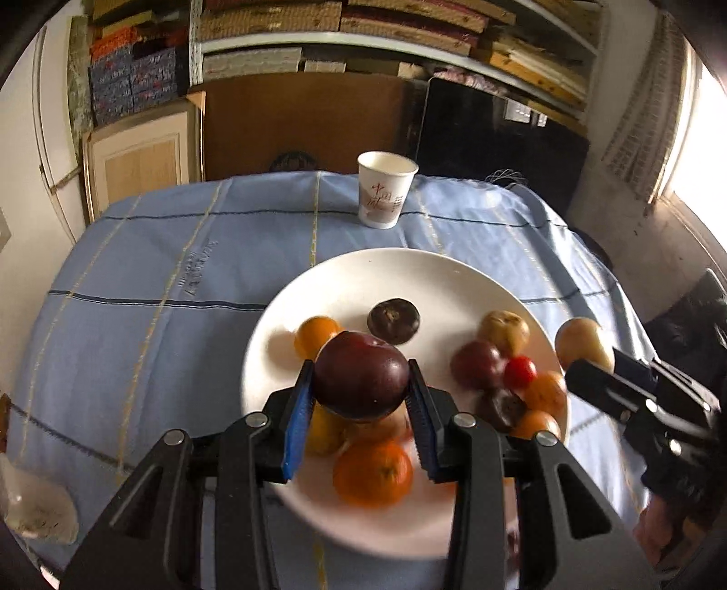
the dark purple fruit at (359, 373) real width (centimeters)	4
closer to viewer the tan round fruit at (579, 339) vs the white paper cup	tan round fruit
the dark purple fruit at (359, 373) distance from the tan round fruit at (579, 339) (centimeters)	11
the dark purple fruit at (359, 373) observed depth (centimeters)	10
